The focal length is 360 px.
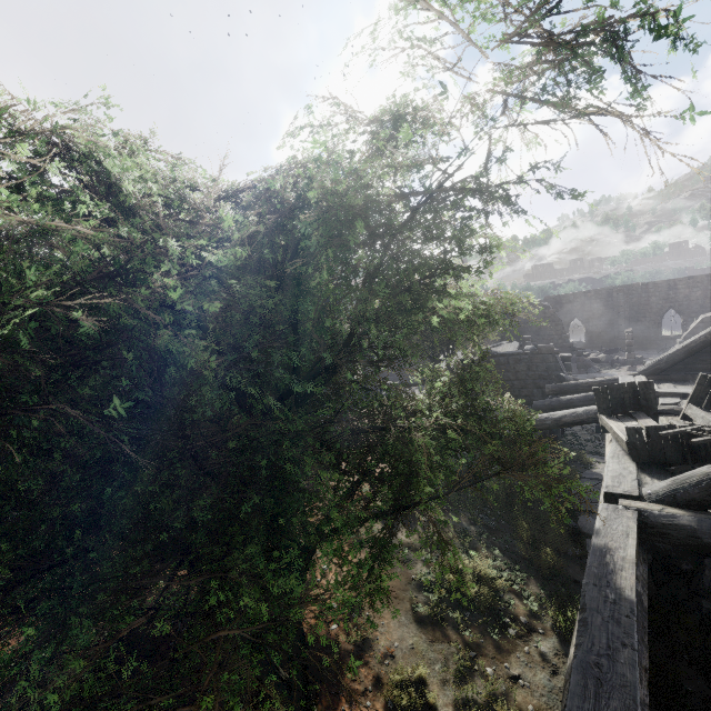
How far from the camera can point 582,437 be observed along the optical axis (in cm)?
1449

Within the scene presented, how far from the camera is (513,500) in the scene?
30.9ft

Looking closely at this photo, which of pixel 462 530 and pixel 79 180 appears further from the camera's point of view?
pixel 462 530

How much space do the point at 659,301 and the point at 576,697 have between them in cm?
4598

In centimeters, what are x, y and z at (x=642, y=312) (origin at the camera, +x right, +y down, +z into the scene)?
(3024, -450, 3744)

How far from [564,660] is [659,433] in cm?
404

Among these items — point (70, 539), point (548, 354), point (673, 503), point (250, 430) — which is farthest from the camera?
point (548, 354)

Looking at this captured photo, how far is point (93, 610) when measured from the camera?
5.97 feet

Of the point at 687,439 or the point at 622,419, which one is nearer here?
the point at 687,439

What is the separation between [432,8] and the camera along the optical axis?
1.27 meters

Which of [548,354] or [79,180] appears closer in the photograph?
[79,180]

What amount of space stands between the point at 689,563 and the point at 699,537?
4885 millimetres

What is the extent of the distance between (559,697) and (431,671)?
6.21 ft

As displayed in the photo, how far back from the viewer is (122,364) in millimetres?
1871

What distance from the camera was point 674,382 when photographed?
1092 centimetres

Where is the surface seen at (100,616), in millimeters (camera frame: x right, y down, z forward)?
(-1408, 1439, 1964)

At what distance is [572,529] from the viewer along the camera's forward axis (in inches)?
354

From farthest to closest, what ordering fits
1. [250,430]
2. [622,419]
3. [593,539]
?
1. [622,419]
2. [593,539]
3. [250,430]

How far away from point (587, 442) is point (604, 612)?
1318cm

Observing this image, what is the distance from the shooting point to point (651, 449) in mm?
5629

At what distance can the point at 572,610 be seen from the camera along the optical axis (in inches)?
249

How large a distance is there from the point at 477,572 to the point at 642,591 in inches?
154

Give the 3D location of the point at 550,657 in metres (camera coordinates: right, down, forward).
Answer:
(3.22, 4.98, 5.87)
